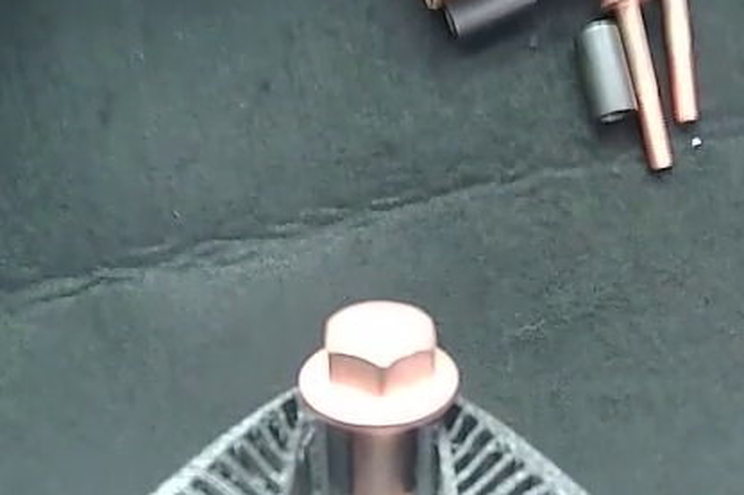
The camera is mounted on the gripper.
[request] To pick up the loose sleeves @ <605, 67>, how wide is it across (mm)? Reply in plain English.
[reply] From the image, the width of the loose sleeves @ <605, 67> is estimated at 18 millimetres.
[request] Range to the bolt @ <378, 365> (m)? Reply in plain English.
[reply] The distance between the lens and the bolt @ <378, 365> is 0.112 metres.
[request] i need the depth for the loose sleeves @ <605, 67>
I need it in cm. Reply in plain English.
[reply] In camera coordinates, the loose sleeves @ <605, 67> has a depth of 31.2 centimetres.
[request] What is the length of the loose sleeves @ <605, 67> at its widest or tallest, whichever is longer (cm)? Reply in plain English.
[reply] The actual length of the loose sleeves @ <605, 67> is close to 3.9 centimetres.
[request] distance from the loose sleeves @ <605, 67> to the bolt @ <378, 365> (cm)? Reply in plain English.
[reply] The loose sleeves @ <605, 67> and the bolt @ <378, 365> are 23.0 centimetres apart.
